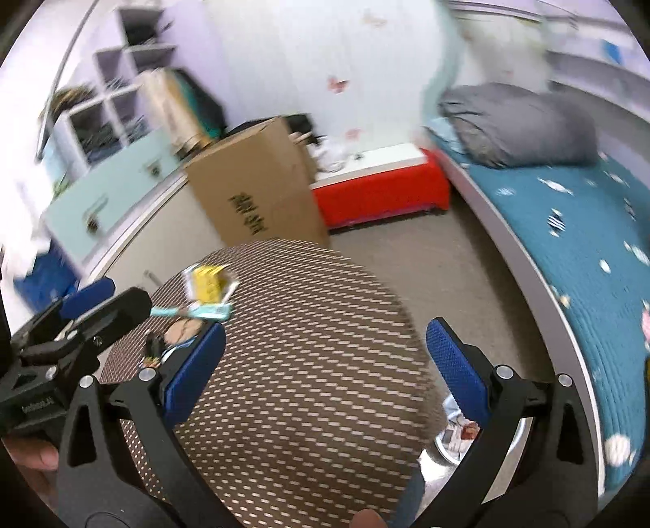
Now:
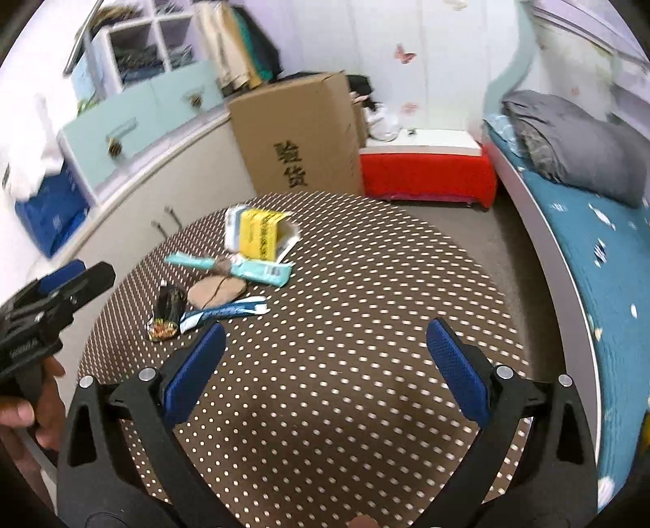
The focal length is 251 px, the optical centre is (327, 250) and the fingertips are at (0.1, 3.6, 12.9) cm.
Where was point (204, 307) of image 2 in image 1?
[176, 343]
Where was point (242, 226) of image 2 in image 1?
[196, 281]
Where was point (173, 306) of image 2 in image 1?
[156, 347]
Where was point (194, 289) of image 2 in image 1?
[169, 332]
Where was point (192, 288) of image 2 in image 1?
[168, 332]
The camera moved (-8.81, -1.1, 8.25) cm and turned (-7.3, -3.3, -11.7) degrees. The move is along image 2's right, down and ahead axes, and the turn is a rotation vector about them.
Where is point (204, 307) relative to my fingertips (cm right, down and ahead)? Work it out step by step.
In image 1: (176, 343)
Lens distortion: too large to triangulate
Estimated depth ≈ 24.2 cm
Right of the camera ≈ -13.3 cm
Down from the camera ≈ 6.1 cm
Offset = (right, down, depth) - fingertips = (-13.3, 6.1, 24.2) - (0.1, 3.6, 12.9) = (-13.4, 2.5, 11.3) cm
Would closing now pinch that exact spot? no
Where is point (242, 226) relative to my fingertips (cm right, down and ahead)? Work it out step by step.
In image 1: (196, 281)
Lens distortion: too large to triangulate
Estimated depth ≈ 29.1 cm
Right of the camera ≈ -10.3 cm
Down from the camera ≈ -2.9 cm
Offset = (right, down, depth) - fingertips = (-10.3, -2.9, 29.1) - (0.1, 3.6, 12.9) = (-10.4, -6.5, 16.2) cm
Would closing now pinch that exact spot? no
